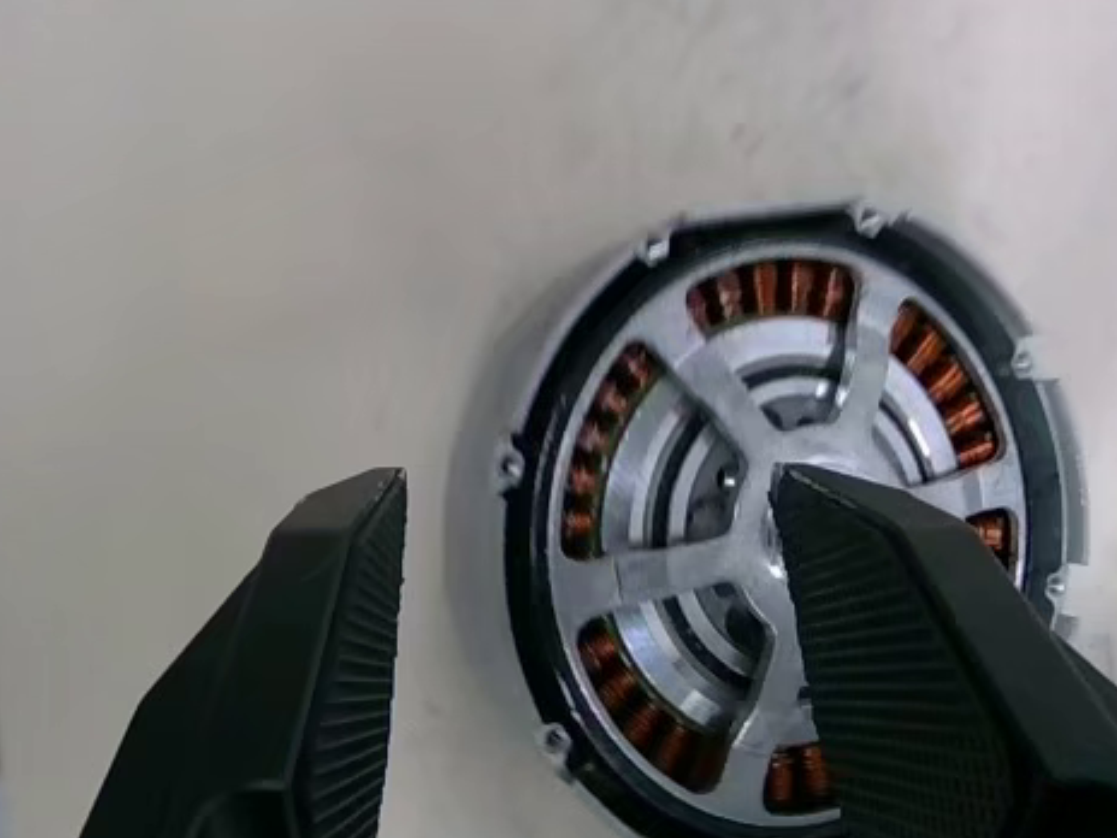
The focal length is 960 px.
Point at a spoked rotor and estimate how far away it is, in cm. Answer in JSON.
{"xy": [684, 588], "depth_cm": 13.1}
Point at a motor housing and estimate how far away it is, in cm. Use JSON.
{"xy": [540, 535], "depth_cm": 13.1}
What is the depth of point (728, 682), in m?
0.134
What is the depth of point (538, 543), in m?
0.131
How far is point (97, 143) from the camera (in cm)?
13.0
